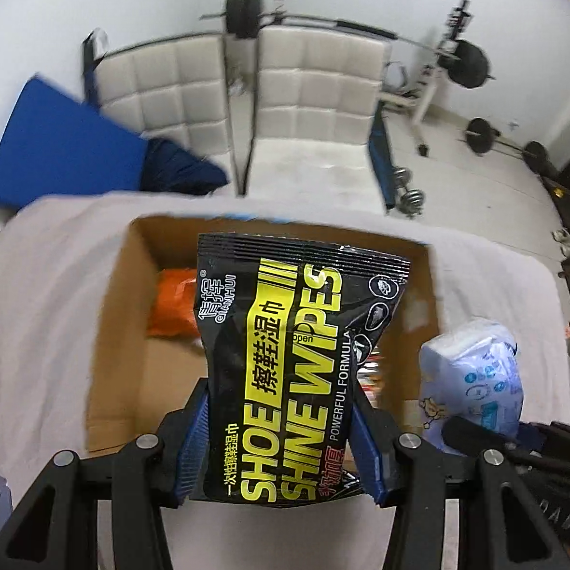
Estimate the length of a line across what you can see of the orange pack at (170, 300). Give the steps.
Physical size ≈ 8.4 cm
Edge pixels: (170, 268), (172, 339)
Apparent size = √((172 - 170)² + (339 - 268)²) = 71 px
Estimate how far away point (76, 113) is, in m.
0.45
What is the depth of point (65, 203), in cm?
39.5
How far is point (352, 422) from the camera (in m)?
0.10
